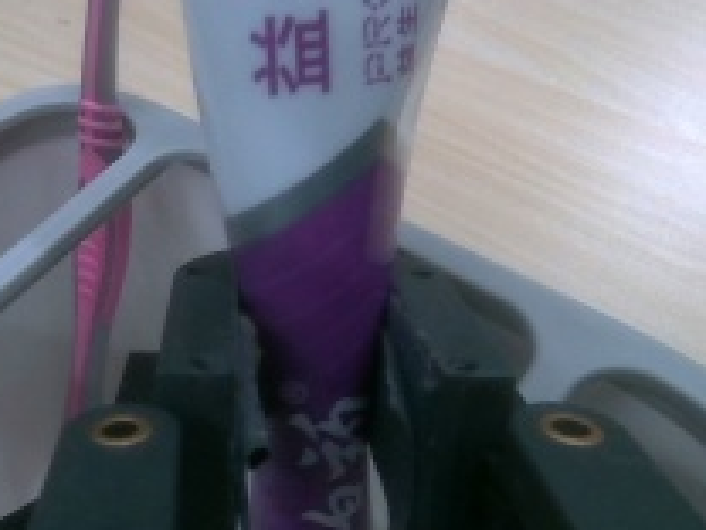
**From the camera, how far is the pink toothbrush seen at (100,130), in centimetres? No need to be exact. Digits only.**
13

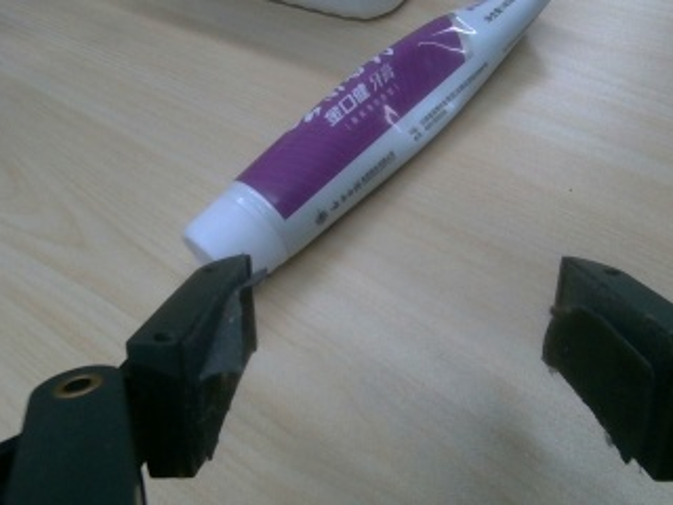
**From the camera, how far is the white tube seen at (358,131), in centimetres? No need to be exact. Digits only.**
15

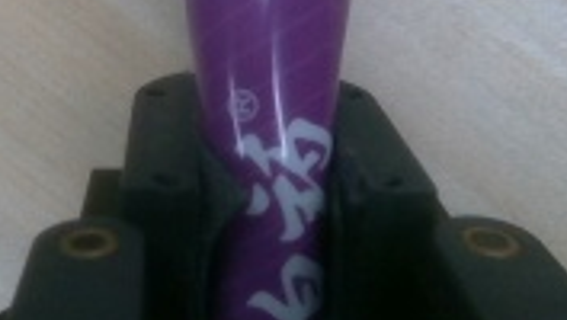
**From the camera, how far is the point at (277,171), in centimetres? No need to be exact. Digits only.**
8

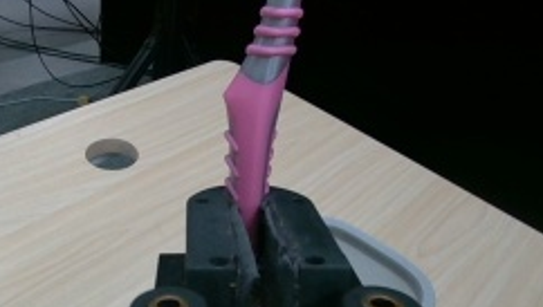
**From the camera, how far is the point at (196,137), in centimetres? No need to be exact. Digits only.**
50

